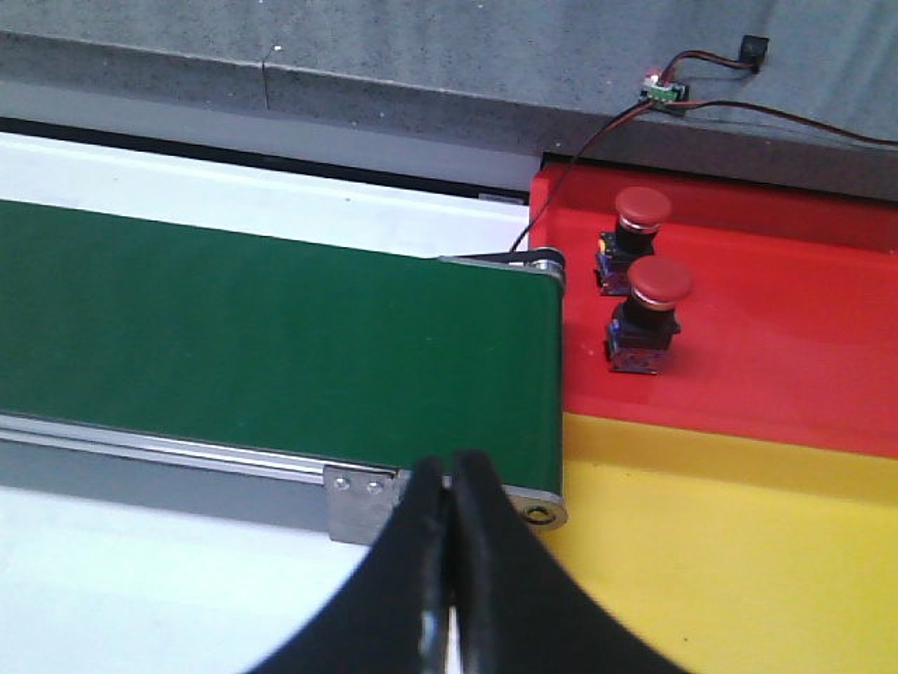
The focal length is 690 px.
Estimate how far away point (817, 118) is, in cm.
52.7
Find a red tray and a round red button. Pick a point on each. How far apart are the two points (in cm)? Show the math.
Red tray: pixel (783, 354), depth: about 48.2 cm
Round red button: pixel (640, 204), depth: about 46.5 cm
Gap across the image: about 14.5 cm
Depth gap = 48.2 - 46.5 = 1.7 cm
Straight-line distance = sqrt(gap across the image^2 + depth gap^2) = sqrt(14.5^2 + 1.7^2) = 14.6 cm
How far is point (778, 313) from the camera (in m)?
0.510
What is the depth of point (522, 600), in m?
0.073
